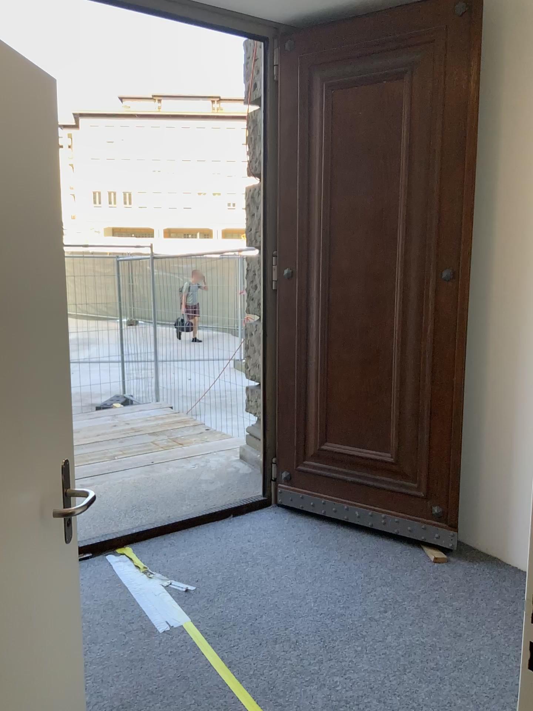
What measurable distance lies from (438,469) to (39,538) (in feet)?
7.73

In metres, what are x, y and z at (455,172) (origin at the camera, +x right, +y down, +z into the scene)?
(0.95, -0.88, 2.97)

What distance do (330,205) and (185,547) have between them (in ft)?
6.79

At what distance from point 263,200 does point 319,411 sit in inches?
53.2

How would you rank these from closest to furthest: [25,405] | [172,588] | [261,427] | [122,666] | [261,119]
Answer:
[25,405] → [122,666] → [172,588] → [261,119] → [261,427]

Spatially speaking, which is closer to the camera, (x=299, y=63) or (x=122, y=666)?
(x=122, y=666)

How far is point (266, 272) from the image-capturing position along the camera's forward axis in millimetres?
3721

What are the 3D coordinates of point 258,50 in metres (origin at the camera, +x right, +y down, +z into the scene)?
(-0.04, -1.80, 3.59)

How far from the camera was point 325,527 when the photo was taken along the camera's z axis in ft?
11.6

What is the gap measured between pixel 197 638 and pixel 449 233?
2212 millimetres

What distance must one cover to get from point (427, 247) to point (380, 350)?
614 millimetres

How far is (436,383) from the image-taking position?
3.13 metres

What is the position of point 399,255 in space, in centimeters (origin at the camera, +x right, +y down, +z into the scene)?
(72, -49, 316)

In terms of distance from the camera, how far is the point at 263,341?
3828 mm

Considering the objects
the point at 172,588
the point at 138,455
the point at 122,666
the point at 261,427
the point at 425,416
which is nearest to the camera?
the point at 122,666

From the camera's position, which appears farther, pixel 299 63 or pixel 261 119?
pixel 261 119

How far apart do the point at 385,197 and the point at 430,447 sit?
4.46ft

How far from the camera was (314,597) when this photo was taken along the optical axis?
2.80 meters

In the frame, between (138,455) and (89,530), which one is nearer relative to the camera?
(89,530)

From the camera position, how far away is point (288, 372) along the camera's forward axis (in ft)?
12.2

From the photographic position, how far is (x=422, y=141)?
3035 millimetres

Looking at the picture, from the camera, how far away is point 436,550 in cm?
319

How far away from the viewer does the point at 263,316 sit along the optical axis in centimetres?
381
